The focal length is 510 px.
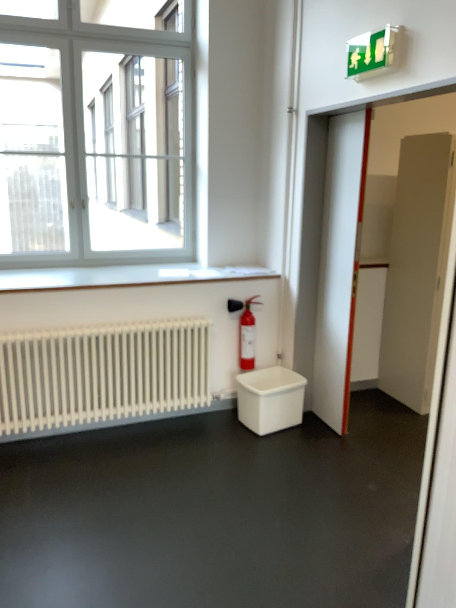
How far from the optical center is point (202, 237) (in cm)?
387

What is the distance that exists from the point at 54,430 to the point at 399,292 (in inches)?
101

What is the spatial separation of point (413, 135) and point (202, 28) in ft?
5.64

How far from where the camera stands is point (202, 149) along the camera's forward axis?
3.75 meters

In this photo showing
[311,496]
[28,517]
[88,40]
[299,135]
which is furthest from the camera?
[88,40]

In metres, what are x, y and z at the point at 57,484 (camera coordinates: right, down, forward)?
(-0.90, 1.00, 2.74)

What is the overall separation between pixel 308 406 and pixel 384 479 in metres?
0.91

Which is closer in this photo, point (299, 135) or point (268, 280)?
point (299, 135)

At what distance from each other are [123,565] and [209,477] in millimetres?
758

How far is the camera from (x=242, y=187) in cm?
383

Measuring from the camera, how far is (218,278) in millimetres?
3471

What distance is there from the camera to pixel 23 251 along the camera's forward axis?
3.70 m

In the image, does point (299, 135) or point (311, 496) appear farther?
point (299, 135)

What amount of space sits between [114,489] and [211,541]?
0.65 meters

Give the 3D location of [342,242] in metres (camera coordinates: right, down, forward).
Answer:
(0.69, -0.33, 3.10)

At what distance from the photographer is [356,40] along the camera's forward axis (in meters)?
2.64

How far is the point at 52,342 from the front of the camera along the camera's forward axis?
301 cm

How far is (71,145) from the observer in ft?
11.8

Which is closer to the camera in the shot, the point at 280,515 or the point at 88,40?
the point at 280,515

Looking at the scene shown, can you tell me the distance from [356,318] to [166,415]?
1644 millimetres

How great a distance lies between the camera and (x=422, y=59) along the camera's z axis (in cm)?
223

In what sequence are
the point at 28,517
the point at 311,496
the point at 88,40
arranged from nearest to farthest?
the point at 28,517, the point at 311,496, the point at 88,40

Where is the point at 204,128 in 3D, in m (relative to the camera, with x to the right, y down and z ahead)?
(-0.16, -1.22, 3.72)
